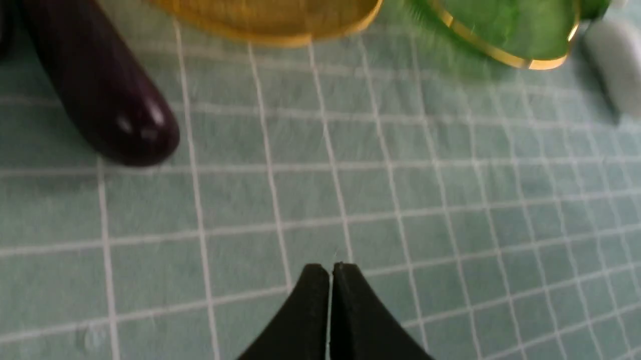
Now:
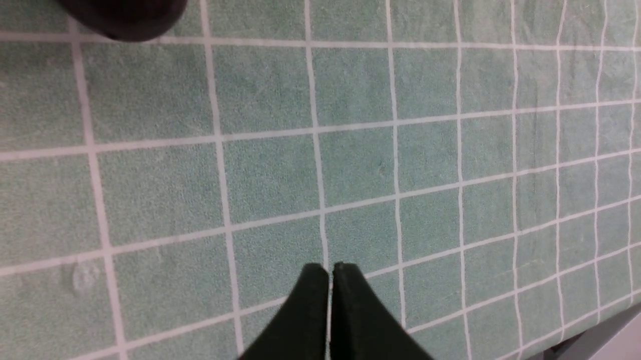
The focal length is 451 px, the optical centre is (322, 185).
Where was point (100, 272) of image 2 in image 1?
[106, 334]
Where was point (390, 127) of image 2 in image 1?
[341, 223]
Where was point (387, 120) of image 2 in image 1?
[337, 216]
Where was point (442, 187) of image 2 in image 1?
[393, 271]
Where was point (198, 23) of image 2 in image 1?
[187, 158]
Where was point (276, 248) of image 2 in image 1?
[250, 322]
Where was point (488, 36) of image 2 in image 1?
[413, 155]
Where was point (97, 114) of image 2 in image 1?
[113, 217]
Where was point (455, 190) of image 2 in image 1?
[406, 274]
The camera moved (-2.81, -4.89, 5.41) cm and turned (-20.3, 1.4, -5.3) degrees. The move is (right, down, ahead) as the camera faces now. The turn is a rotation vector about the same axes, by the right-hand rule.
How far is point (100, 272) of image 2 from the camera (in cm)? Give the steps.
Match in image 1: (106, 334)
Lens distortion: small
Corrected for the turn = (106, 334) rotated by (20.3, -1.4, 5.3) degrees = (97, 150)
Parallax in y = 150 - 272 = -122 px
Pixels from centre = 150 - 185 = -35 px
Depth = (focal length · move down - pixels from centre · move ahead) / parallax = (451 · (-4.89) - (-35) · 5.41) / (-122) = (-2205.39 - (-189.35)) / (-122) = -2016.04 / (-122) = 16.5 cm
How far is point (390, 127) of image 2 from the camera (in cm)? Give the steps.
Match in image 1: (341, 223)
Lens distortion: small
Corrected for the turn = (341, 223) rotated by (20.3, -1.4, 5.3) degrees = (334, 61)
Parallax in y = 61 - 127 = -66 px
Pixels from centre = 61 - 185 = -124 px
Depth = (focal length · move down - pixels from centre · move ahead) / parallax = (451 · (-4.89) - (-124) · 5.41) / (-66) = (-2205.39 - (-670.84)) / (-66) = -1534.55 / (-66) = 23.3 cm
